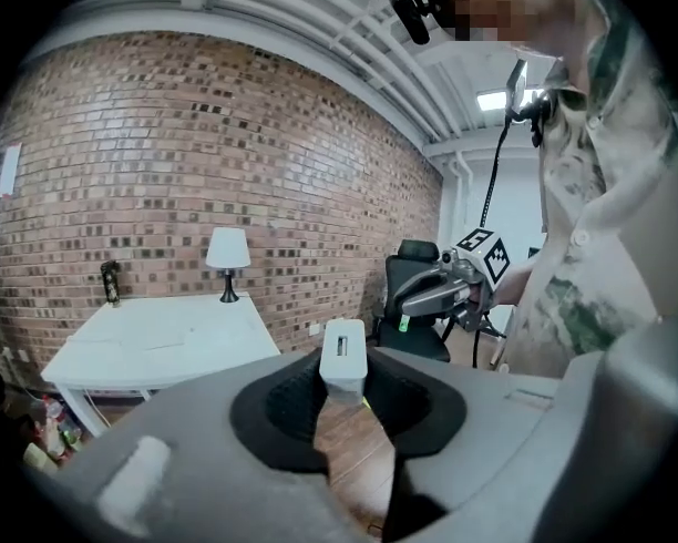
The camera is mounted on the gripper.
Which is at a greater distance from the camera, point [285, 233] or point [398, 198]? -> point [398, 198]
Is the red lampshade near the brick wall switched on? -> The lampshade is white, not red.
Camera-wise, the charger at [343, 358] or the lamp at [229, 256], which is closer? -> the charger
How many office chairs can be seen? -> One.
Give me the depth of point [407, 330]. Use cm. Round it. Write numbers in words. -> one hundred twenty-two centimetres
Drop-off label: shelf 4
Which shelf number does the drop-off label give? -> Shelf 4.
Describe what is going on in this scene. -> A gripper in the foreground holds a small white block with a USB-style slot. Behind it are a white table with a lamp, a brick wall and a dark office chair. On the right, a person in a patterned shirt holds another gripper with a black and white marker on it.
